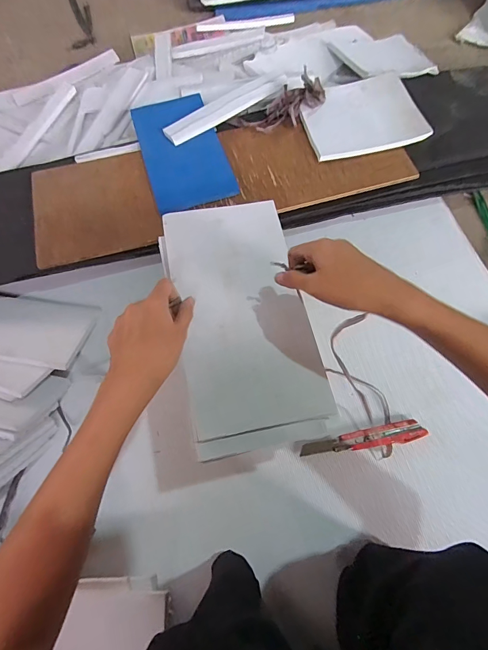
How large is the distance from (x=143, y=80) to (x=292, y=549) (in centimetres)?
99.7

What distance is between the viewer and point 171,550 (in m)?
0.517

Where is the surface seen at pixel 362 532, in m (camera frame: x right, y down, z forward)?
(0.173, 0.303, 0.523)

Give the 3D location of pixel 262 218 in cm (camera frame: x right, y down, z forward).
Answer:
(2.4, -13.7, 46.2)

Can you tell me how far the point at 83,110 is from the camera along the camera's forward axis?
838mm

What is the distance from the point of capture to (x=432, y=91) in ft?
2.414

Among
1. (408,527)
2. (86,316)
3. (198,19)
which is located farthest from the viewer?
(198,19)

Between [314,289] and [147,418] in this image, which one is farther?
[147,418]

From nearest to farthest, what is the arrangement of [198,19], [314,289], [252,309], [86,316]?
[314,289], [252,309], [86,316], [198,19]

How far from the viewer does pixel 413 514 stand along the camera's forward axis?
530 mm

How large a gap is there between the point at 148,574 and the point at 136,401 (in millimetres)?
355

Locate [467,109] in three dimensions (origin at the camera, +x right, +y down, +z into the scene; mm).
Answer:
(452, -436, 725)

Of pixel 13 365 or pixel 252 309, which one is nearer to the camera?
pixel 252 309

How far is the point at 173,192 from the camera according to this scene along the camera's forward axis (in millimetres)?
647

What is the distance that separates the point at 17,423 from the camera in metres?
0.518

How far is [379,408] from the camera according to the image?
1.930 ft

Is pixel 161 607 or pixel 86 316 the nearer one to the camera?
pixel 161 607

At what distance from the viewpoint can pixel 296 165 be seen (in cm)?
68.0

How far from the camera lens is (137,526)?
1.728ft

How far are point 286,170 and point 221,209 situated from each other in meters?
0.279

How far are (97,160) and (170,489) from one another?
0.620m

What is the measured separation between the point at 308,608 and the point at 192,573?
16.5 cm

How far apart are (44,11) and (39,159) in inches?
24.68
